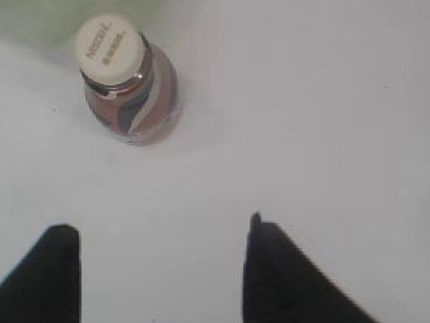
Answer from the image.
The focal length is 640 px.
Q: If the hand keeps moving straight where it points, how far until the fingertips are level with the coffee at column 125, row 79? Report lengths in m.
A: 0.184 meters in the pointing direction.
Q: lateral offset of the coffee at column 125, row 79 from the gripper fingers? Report lengths in m.
A: It comes to 0.015 meters to the left.
